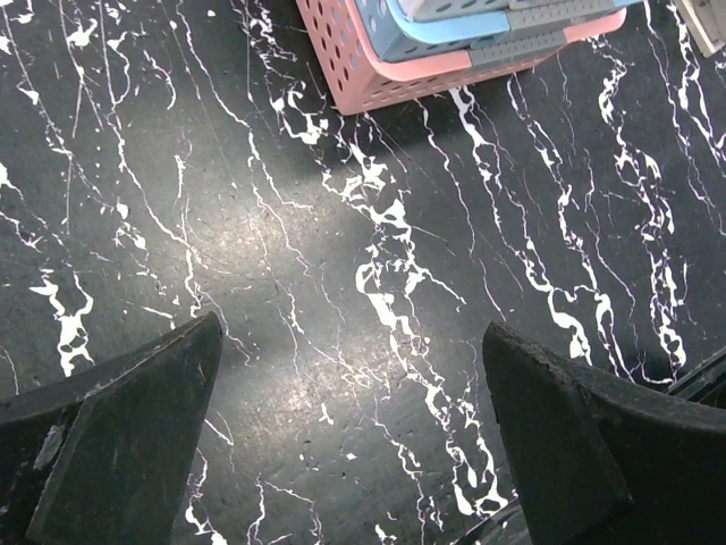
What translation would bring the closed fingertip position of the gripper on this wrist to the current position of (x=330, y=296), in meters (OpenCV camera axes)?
(-0.015, -0.004, 0.160)

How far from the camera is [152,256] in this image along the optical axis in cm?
27.4

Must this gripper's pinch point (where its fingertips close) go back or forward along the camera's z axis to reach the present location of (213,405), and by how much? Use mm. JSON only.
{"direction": "forward", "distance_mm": 130}

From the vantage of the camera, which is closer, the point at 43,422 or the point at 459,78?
the point at 43,422

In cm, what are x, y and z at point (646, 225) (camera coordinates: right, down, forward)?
(27.2, -4.7, 41.2)

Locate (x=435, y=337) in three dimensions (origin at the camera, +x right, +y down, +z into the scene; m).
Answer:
(0.060, 0.046, 0.332)

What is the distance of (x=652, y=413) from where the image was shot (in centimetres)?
7.0

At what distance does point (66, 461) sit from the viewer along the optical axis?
7.1 cm

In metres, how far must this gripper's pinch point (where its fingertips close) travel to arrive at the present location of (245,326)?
0.157

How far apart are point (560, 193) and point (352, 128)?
0.631 feet

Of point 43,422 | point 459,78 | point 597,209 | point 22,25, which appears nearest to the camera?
point 43,422

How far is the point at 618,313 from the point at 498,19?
0.286 meters

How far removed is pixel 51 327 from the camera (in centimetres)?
25.4

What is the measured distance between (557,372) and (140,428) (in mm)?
92

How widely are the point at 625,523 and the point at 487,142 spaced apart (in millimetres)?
330

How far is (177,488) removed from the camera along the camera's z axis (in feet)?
0.379

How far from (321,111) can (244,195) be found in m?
0.084

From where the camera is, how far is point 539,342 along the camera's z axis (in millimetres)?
362

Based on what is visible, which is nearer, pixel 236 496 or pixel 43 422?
pixel 43 422

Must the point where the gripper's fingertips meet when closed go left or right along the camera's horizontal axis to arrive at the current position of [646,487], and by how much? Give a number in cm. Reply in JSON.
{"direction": "right", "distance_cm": 4.6}

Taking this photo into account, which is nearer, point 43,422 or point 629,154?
point 43,422

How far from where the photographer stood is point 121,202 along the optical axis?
0.271m

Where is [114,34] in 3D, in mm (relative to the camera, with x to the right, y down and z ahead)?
(-152, -152, 277)

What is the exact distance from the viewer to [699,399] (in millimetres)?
416

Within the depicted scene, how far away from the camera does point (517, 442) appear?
118 mm

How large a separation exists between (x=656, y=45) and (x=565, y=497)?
1.668ft

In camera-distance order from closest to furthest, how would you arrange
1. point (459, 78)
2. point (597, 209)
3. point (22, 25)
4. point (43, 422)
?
1. point (43, 422)
2. point (22, 25)
3. point (459, 78)
4. point (597, 209)
